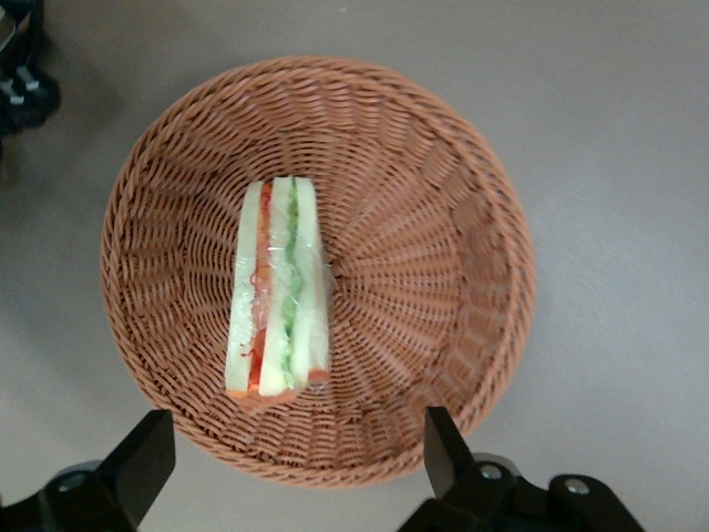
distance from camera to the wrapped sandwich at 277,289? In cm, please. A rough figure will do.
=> around 24 cm
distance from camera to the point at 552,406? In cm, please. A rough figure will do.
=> around 34 cm
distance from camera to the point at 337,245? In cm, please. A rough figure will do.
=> around 32 cm
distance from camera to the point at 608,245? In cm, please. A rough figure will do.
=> around 31 cm
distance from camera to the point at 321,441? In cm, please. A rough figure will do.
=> around 33 cm
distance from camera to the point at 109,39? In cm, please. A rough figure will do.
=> around 32 cm
